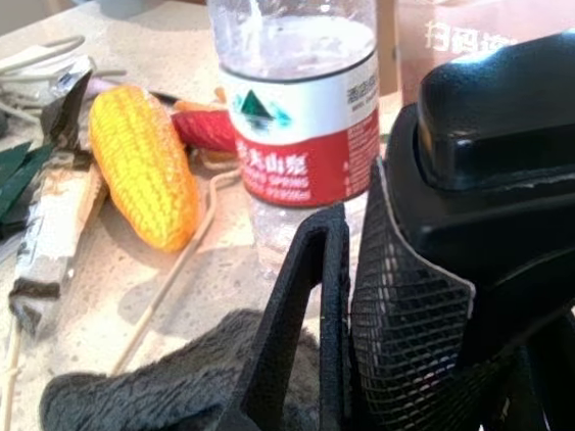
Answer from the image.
Between pixel (3, 142) and pixel (354, 20), which is nearer the lens?
pixel (354, 20)
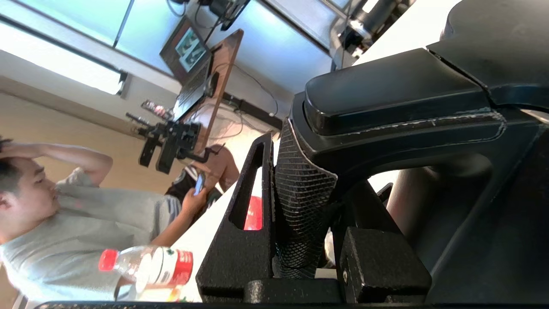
Between pixel (150, 203) and pixel (100, 30), which is nearer the lens?
pixel (150, 203)
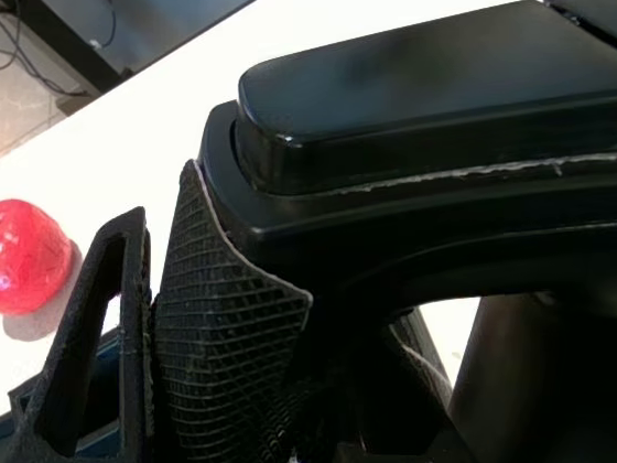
Between pixel (32, 171) and pixel (25, 269), which is nearer the lens?
pixel (25, 269)
